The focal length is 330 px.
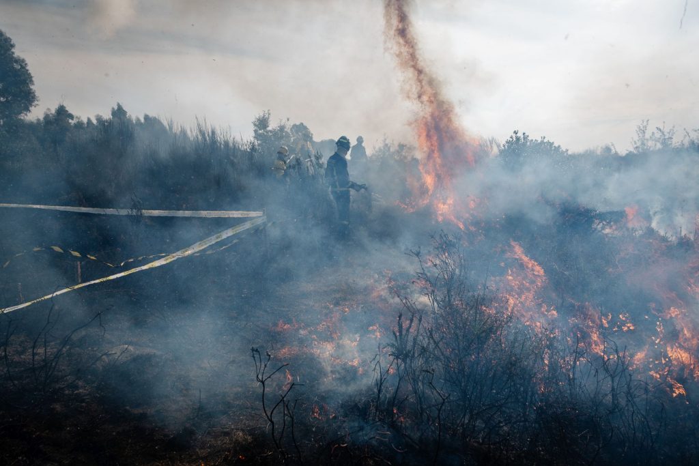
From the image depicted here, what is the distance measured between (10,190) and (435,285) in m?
9.58

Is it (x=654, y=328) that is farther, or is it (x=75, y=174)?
(x=75, y=174)

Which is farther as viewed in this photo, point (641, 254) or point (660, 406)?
point (641, 254)

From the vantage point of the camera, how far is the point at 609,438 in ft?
9.91

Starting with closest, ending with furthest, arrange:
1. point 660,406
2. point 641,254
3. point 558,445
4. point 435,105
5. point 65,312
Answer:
point 558,445
point 660,406
point 65,312
point 641,254
point 435,105

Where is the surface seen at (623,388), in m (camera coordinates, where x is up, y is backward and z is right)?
(-1.89, -3.97, 3.32)

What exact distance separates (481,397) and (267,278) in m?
4.70

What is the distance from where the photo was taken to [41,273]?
567 cm

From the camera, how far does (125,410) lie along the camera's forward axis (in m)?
3.27

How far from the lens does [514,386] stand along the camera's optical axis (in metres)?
3.43

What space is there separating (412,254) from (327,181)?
2.94m

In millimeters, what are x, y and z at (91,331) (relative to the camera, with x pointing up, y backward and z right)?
(-1330, -4430, -3495)

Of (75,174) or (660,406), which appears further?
(75,174)

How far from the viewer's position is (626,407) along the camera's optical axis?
11.2 feet

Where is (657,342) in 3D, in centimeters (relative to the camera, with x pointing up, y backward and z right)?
(-163, -484, 455)

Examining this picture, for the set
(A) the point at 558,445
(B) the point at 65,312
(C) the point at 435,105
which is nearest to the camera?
(A) the point at 558,445

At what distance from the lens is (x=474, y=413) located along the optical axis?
10.4 ft

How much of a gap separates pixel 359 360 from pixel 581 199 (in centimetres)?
815

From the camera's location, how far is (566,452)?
2.99 m

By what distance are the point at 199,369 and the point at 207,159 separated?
269 inches

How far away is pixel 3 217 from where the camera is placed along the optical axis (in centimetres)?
657

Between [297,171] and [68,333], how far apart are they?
249 inches

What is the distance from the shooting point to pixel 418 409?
338 cm
